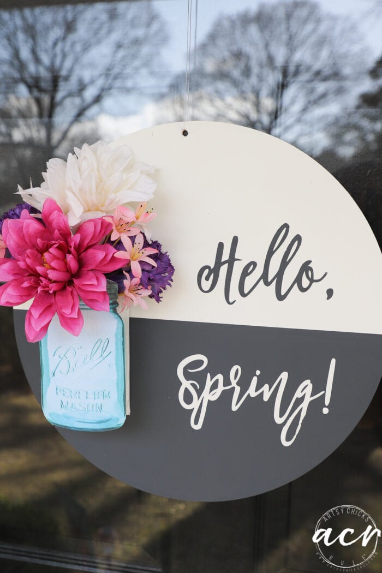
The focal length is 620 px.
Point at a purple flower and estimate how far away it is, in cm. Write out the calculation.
Location: (149, 272)
Endpoints: (107, 275), (173, 269)
Size in pixels = √((173 − 107)² + (275 − 269)²) = 66 px
Physical size ≈ 8.0 cm
Distance = focal length × physical size / size in pixels = 620 × 8.0 / 66 = 75.2 cm
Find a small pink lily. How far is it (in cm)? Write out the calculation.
Location: (136, 254)
Endpoints: (125, 235), (141, 275)
Size in pixels = √((141 − 125)² + (275 − 235)²) = 43 px
Physical size ≈ 5.1 cm
Distance = focal length × physical size / size in pixels = 620 × 5.1 / 43 = 73.5 cm
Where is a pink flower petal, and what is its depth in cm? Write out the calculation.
Location: (39, 316)
Endpoints: (31, 341), (47, 293)
Size in pixels = √((47 − 31)² + (341 − 293)²) = 51 px
Physical size ≈ 5.8 cm
Distance = focal length × physical size / size in pixels = 620 × 5.8 / 51 = 70.5 cm
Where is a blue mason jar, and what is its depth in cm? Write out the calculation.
Location: (85, 371)
Endpoints: (77, 428), (107, 281)
Size in pixels = √((107 − 77)² + (428 − 281)²) = 150 px
Physical size ≈ 18.5 cm
Distance = focal length × physical size / size in pixels = 620 × 18.5 / 150 = 76.5 cm
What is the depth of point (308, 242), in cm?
76.8
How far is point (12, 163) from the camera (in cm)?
93.3
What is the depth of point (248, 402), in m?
0.80
